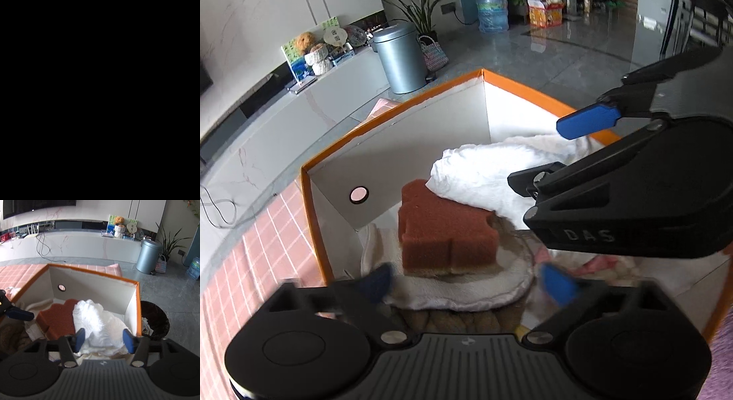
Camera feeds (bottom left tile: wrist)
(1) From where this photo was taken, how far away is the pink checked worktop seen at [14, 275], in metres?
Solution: About 0.386 m.
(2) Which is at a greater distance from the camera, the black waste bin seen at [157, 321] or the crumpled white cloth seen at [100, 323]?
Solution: The black waste bin.
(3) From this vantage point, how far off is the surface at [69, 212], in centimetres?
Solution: About 115.7 cm.
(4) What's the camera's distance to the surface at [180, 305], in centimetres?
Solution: About 99.9 cm.
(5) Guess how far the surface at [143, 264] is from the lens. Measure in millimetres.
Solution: About 1273 mm.
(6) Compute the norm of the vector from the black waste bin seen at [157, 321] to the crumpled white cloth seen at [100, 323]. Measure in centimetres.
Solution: About 54.8 cm.
